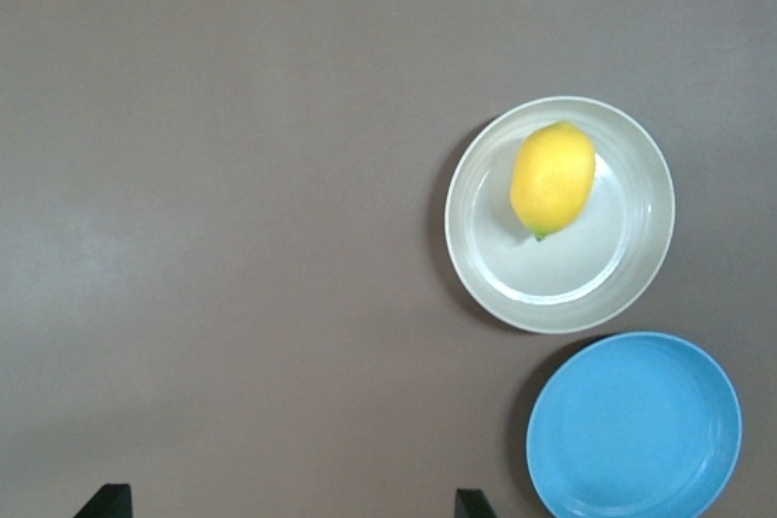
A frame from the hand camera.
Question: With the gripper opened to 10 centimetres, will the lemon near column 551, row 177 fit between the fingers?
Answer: yes

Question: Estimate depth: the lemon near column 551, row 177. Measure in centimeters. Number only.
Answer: 41.6

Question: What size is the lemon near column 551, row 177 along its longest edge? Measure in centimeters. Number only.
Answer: 8.6

